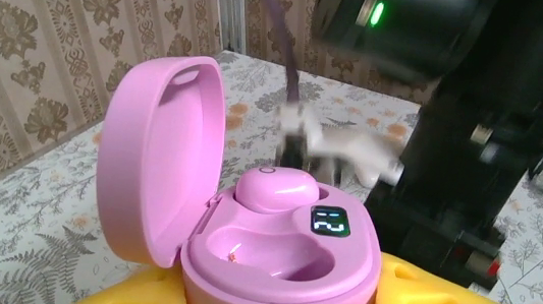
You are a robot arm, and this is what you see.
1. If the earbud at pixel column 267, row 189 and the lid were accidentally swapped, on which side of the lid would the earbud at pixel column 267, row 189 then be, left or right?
left
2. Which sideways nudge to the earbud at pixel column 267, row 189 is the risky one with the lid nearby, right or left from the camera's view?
left
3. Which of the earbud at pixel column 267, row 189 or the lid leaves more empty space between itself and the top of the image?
the earbud
